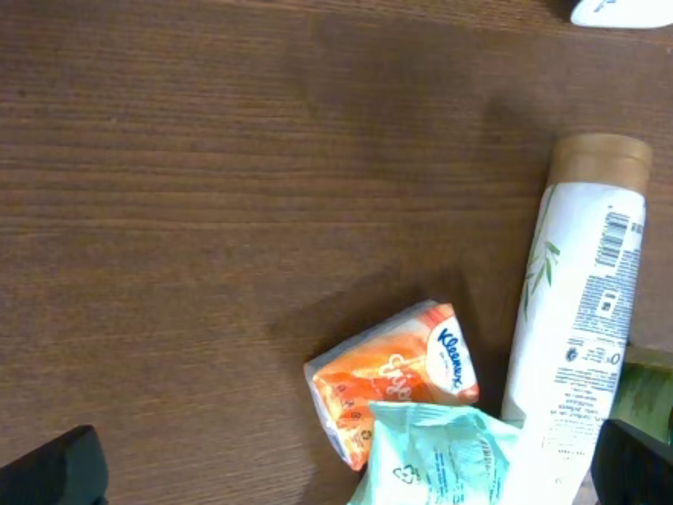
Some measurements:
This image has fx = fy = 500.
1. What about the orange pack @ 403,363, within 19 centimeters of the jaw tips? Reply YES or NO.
YES
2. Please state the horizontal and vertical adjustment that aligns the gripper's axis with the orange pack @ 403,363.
2.4 centimeters right / 6.3 centimeters down
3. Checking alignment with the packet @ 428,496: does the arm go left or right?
right
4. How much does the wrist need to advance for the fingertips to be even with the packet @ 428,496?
7.9 centimeters
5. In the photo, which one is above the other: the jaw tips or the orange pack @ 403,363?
the orange pack @ 403,363
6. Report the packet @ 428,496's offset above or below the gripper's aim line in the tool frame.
10.7 centimeters down
